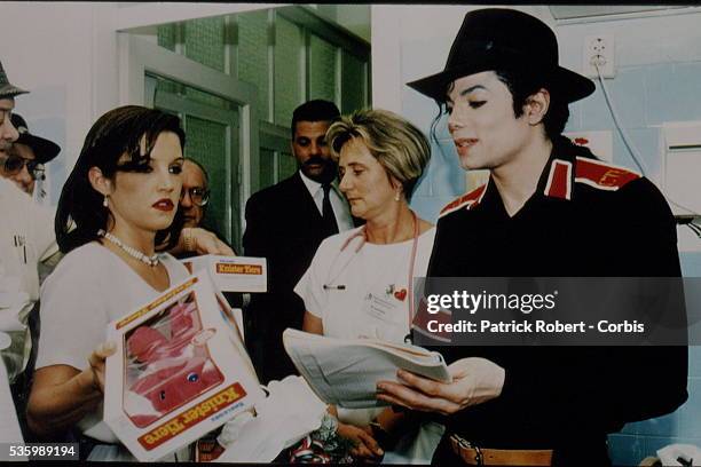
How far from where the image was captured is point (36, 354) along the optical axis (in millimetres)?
2490

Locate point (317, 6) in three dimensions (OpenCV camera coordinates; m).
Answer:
(-0.10, -0.71, 2.43)

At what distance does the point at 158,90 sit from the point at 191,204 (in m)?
0.38

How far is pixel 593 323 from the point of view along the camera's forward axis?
2293mm

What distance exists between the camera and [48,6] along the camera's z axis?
2.55 meters

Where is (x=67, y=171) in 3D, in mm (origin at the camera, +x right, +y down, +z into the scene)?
(-918, -202, 2529)

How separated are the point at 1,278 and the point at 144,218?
20.5 inches

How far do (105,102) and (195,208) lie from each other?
47cm

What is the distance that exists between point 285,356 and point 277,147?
2.14 ft

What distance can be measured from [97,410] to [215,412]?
39 cm

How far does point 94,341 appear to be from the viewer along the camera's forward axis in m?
2.41

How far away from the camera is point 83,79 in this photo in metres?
2.54

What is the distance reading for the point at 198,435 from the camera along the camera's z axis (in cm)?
235

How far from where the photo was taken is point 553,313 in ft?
7.55

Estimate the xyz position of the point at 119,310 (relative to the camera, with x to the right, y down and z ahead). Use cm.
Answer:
(-72, 24, 243)

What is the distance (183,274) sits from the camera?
245 centimetres

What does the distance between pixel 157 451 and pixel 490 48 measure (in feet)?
5.16

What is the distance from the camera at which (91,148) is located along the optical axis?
2.51m
